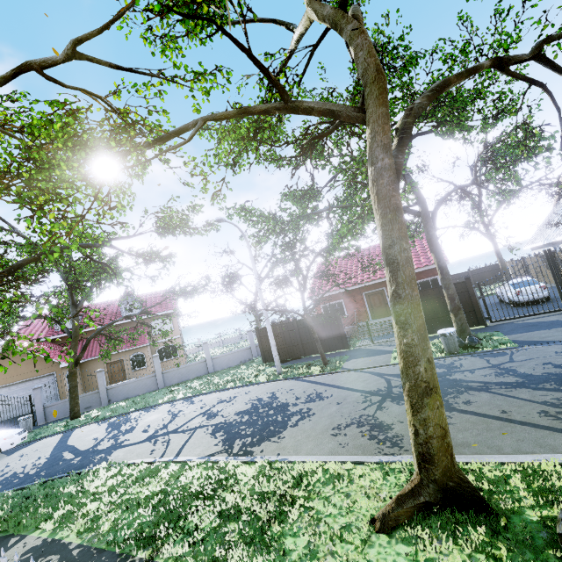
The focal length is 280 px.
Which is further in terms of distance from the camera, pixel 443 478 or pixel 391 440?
pixel 391 440

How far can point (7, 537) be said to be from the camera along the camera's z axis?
6184 mm

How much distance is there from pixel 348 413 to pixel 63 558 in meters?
6.72

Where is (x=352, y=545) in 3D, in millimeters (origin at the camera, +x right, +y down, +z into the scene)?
(956, 3537, 3754)

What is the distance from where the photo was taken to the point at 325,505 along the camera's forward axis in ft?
15.3

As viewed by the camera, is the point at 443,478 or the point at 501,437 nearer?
the point at 443,478

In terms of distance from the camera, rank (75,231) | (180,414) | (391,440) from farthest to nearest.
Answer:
1. (180,414)
2. (75,231)
3. (391,440)

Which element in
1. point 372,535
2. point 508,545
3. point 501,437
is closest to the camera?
point 508,545

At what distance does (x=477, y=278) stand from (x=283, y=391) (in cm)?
3165

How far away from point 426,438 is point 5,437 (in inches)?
760

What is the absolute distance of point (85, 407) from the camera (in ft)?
63.4

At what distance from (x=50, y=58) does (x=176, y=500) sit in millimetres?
10821

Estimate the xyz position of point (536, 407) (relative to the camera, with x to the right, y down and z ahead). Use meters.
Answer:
(5.49, 2.73, 6.04)

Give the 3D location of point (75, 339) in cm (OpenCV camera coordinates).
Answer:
(-1286, 366, 1762)

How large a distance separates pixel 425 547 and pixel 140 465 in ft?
26.0

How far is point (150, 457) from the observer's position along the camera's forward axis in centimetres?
873

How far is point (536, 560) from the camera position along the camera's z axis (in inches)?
119

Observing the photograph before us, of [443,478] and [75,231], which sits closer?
[443,478]

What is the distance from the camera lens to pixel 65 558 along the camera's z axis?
16.1ft

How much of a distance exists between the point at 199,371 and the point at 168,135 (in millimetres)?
18334

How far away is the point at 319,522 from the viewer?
4.30 m

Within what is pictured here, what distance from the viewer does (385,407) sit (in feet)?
26.2

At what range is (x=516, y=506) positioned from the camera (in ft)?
12.4
